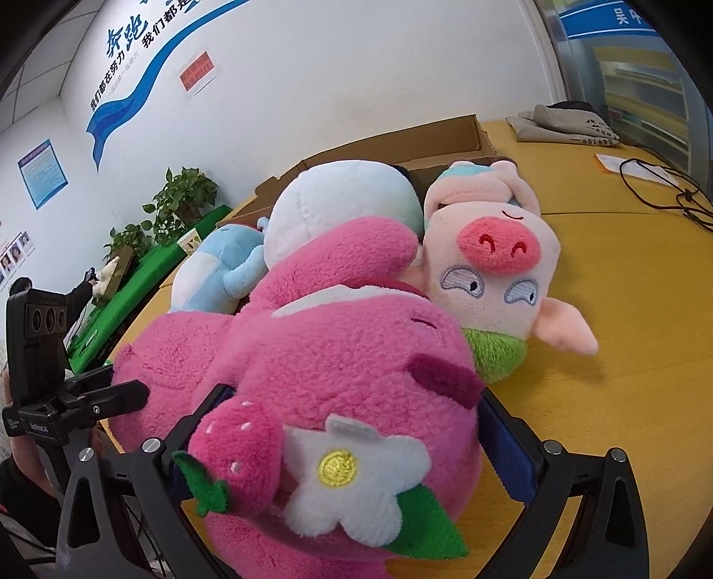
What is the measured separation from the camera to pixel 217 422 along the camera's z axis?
0.065m

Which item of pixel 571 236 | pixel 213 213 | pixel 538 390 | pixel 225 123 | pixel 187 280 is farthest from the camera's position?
pixel 213 213

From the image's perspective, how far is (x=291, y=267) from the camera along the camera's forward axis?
0.166 meters

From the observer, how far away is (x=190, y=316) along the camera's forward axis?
0.177m

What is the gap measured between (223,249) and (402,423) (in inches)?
11.85

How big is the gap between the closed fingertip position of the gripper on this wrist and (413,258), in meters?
0.073

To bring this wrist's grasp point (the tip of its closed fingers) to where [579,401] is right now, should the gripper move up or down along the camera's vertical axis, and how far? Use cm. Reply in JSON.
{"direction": "down", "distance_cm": 2.3}

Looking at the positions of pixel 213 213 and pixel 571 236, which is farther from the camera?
pixel 213 213

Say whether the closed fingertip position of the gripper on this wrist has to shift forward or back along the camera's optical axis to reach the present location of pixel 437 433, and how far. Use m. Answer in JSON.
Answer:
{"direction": "back", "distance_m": 0.054}

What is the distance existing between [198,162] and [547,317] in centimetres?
161.4

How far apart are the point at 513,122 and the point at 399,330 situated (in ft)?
2.664

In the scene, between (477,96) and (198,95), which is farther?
(198,95)

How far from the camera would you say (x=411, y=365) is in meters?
0.083

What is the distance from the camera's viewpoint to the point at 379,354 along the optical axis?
0.085 m

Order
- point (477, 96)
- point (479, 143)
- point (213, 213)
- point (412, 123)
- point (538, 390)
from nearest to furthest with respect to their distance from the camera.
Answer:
point (538, 390), point (479, 143), point (477, 96), point (412, 123), point (213, 213)

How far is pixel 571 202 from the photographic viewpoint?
255mm

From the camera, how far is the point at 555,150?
15.18 inches

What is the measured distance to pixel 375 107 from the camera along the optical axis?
822 millimetres

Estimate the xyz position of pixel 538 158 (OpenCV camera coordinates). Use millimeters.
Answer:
(357, -288, 381)

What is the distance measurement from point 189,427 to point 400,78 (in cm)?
109.3

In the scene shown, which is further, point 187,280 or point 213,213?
point 213,213

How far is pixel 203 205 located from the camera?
1189 mm

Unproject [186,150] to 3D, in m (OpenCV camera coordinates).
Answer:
(-0.918, -0.857, 1.107)

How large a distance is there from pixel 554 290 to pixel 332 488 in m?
0.229

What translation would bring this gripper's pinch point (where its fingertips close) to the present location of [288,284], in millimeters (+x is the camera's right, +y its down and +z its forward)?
(-40, -50, 31)

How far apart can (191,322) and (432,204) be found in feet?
0.618

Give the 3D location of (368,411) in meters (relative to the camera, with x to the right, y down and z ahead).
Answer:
(0.004, 0.030, 0.075)
